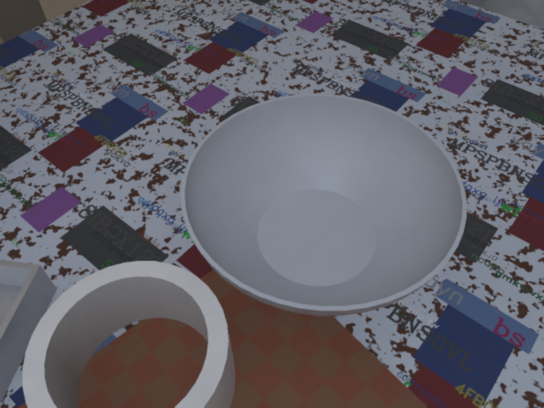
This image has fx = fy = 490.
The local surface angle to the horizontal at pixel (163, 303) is 90°.
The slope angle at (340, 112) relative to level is 67°.
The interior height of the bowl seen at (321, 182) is 0.051 metres.
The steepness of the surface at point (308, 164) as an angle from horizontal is 41°.
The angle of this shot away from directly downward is 39°.
